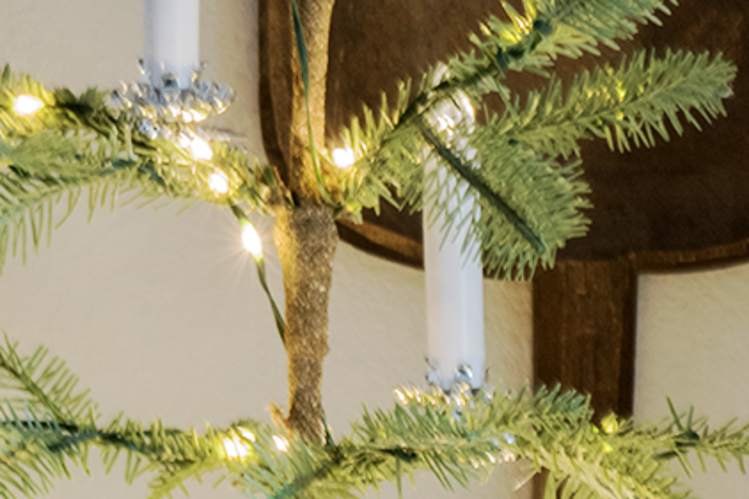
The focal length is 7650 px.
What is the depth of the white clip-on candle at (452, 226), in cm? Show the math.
Edge pixels: (447, 101), (456, 392)
Actual span ≈ 9.2 cm
Span in the image = √((456 − 447)² + (392 − 101)²) = 291 px
Distance from the camera = focal length × actual span / span in the image = 7650 × 9.2 / 291 = 241.9 cm
